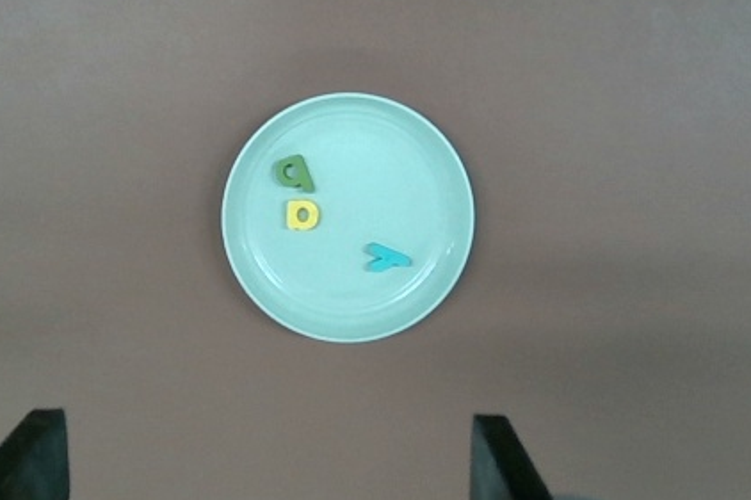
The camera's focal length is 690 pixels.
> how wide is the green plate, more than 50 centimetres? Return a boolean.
False
